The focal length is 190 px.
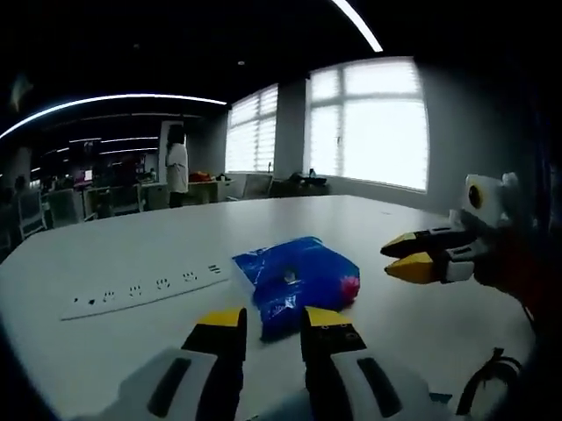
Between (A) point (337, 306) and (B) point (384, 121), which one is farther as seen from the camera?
(B) point (384, 121)

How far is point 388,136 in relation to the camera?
1.710m

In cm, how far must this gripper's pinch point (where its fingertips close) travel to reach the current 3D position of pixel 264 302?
3.9

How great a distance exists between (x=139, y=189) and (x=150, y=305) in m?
2.410

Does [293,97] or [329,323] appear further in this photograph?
[293,97]

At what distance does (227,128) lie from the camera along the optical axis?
389.8cm

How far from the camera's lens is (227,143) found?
13.196 feet

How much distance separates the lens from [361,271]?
282mm

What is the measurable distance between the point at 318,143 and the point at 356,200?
1.427m

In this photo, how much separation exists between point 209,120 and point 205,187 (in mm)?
2911

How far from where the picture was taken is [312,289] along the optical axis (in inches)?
6.75

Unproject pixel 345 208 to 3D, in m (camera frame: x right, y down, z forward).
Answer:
(0.346, -0.071, 0.924)

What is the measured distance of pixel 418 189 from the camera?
1.576 m

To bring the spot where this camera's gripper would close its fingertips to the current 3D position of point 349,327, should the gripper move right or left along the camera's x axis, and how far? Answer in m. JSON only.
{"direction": "right", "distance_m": 0.038}

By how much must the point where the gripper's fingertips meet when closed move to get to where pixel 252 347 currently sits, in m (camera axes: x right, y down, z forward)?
(-0.021, 0.061, 0.012)

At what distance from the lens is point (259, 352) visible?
132mm

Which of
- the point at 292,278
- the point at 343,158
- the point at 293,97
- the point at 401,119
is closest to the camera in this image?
the point at 292,278

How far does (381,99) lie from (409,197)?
1.234 m

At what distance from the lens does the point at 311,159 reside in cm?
254.4

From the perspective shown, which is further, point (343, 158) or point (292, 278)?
point (343, 158)

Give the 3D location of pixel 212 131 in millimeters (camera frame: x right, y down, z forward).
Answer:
(-1818, -2474, 4415)

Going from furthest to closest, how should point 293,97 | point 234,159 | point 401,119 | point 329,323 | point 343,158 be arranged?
point 234,159 > point 293,97 > point 343,158 > point 401,119 > point 329,323

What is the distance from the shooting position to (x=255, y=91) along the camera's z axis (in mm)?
3124

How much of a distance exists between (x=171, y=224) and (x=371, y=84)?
101.63 inches

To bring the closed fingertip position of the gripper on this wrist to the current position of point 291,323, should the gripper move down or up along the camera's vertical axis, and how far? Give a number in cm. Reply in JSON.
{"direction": "down", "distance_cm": 4.4}

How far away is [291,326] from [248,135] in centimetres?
381.3

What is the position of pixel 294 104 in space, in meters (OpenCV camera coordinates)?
(0.246, -1.829, 2.488)
